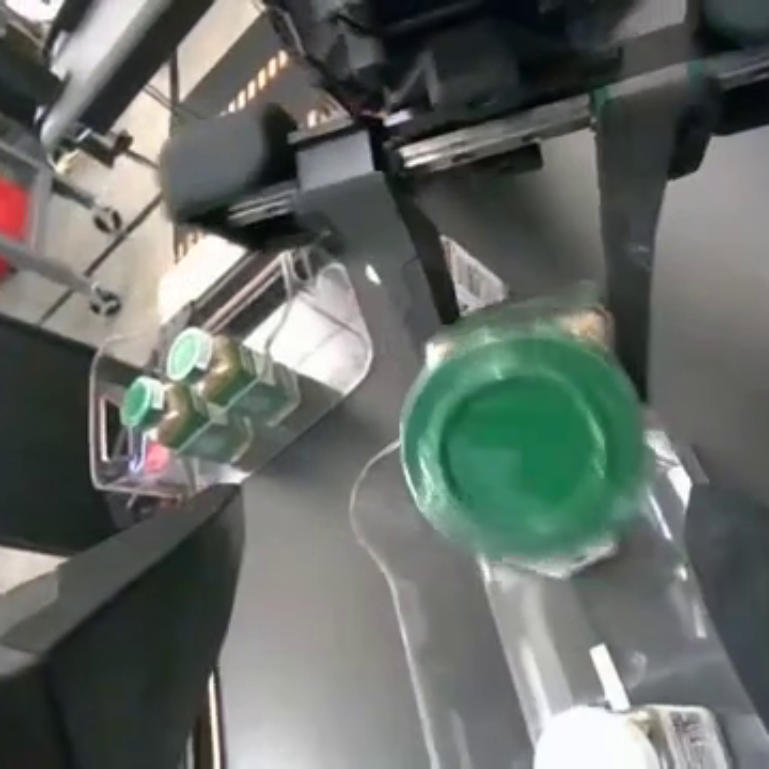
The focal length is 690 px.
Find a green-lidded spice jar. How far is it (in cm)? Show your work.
Location: (240, 381)
Opposite edges: (171, 346), (295, 408)
Apparent size = sqrt((295 - 171)^2 + (408 - 346)^2) = 139 px
Physical size ≈ 11.5 cm
Distance = focal length * physical size / apparent size = 690 * 11.5 / 139 = 57.1 cm
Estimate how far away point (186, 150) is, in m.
0.181
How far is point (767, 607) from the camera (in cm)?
8.6
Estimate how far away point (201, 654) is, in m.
0.090
